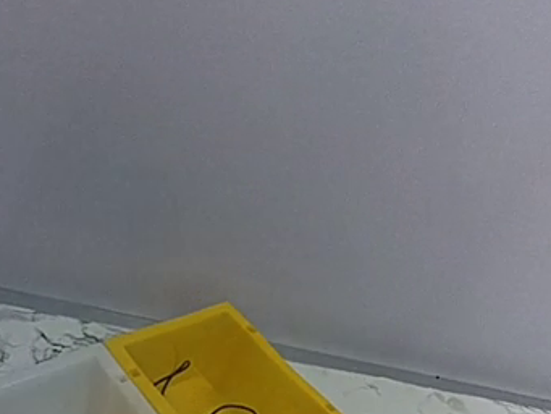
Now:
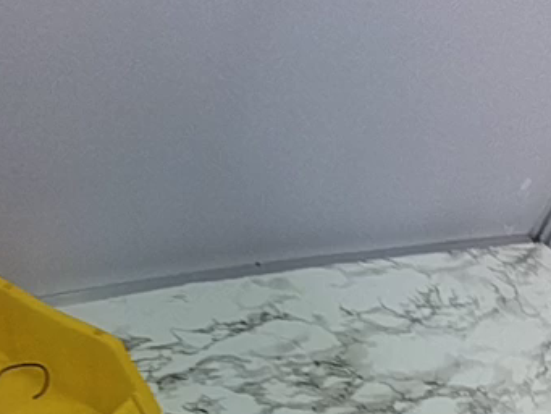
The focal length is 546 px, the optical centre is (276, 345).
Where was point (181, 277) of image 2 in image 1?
[376, 368]
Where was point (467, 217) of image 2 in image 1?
out of view
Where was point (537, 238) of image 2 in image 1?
out of view
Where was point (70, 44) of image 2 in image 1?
[380, 132]
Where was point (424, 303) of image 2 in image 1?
out of view
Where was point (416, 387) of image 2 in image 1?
out of view
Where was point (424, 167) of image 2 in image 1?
out of view
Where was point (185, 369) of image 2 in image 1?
out of view
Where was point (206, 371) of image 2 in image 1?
out of view
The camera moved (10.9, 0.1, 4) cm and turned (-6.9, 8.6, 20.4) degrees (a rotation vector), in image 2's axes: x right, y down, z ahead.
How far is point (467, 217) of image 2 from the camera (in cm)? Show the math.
Same point in image 1: out of view, so can't triangulate
Depth by eye ≈ 74.2 cm
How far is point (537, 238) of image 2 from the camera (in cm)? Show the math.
Same point in image 1: out of view, so can't triangulate
Depth by eye ≈ 85.9 cm
